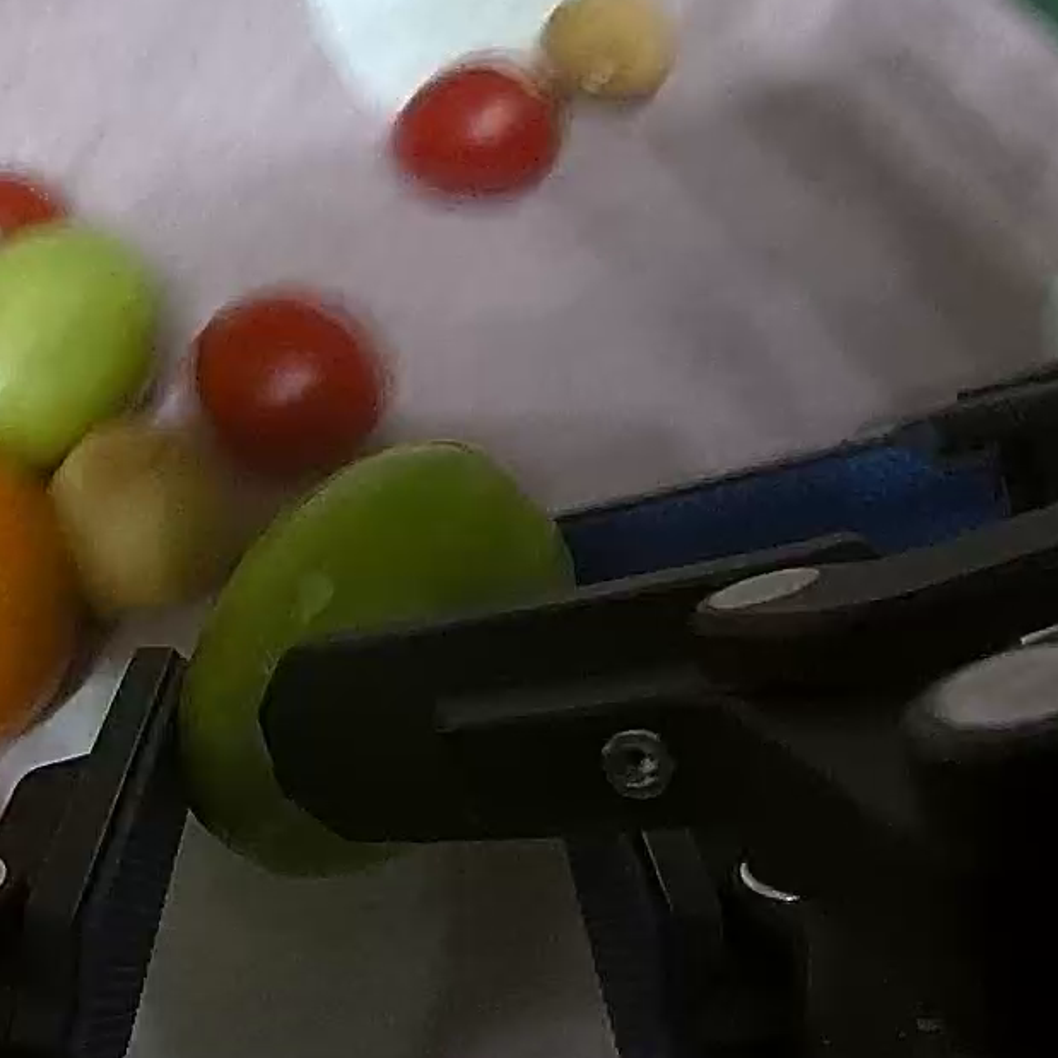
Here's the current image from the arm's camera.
Input: Would the small yellow fruit located at 605,41 have to move leftward in the image to sit directly above or below the darker red tomato located at 282,373?
Output: yes
Input: Looking at this photo, which side of the small yellow fruit located at 605,41 holds the darker red tomato located at 282,373, left or right?
Output: left
